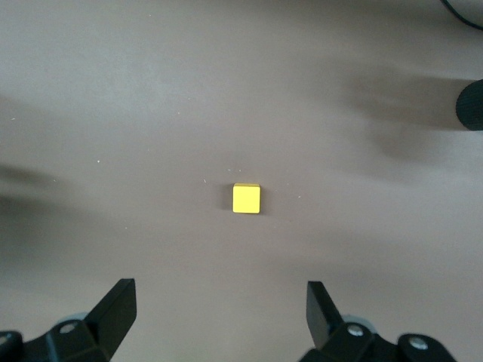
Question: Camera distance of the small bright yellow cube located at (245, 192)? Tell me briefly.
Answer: The z-distance from the camera to the small bright yellow cube located at (245, 192) is 0.539m.

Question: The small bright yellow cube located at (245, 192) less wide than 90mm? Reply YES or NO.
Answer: YES

